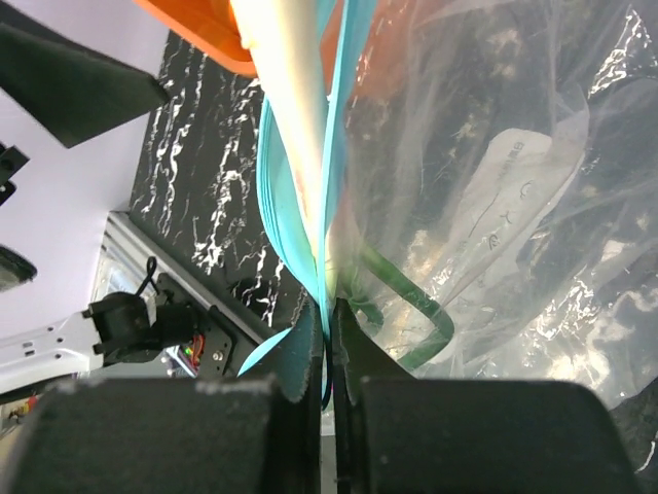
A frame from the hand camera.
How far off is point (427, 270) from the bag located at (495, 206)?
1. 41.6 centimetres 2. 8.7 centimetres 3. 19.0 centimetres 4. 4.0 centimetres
2.
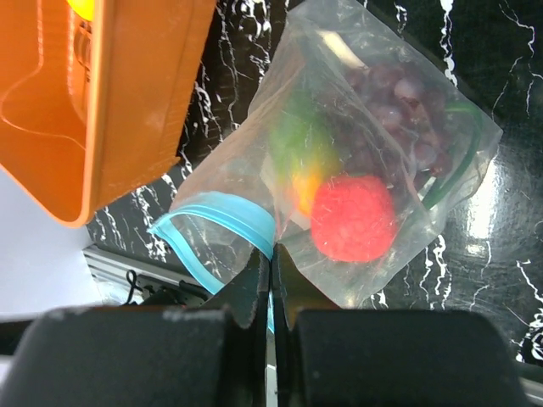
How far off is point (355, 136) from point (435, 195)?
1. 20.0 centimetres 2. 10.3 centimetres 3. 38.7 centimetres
2.
